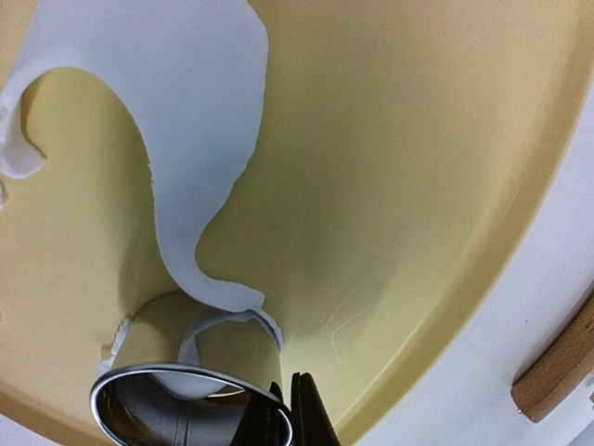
Distance of the surface at (335, 198) from the lens?
About 88 millimetres.
Distance of the surface at (329, 400) from the lens?
About 124 millimetres.
Distance of the surface at (375, 110) from the lens?
About 79 millimetres.
Distance of the surface at (369, 417) from the lens?
About 121 millimetres.
Distance of the surface at (480, 403) from the lens?
About 145 millimetres.
